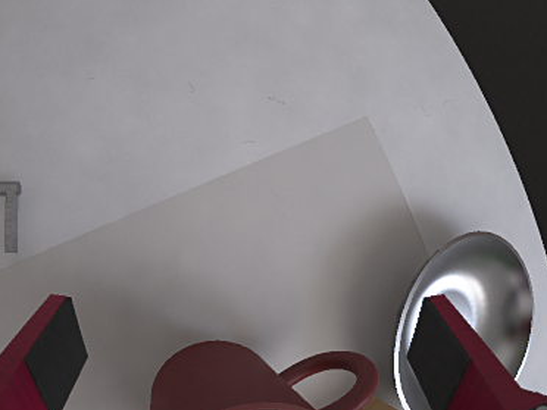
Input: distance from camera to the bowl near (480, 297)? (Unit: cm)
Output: 25.3
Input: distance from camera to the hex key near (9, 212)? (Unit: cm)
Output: 16.8
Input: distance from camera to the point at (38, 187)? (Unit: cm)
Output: 18.1
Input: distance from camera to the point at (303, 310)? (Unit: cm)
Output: 21.7
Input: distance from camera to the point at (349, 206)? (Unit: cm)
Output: 23.4
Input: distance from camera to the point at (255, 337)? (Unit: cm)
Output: 20.7
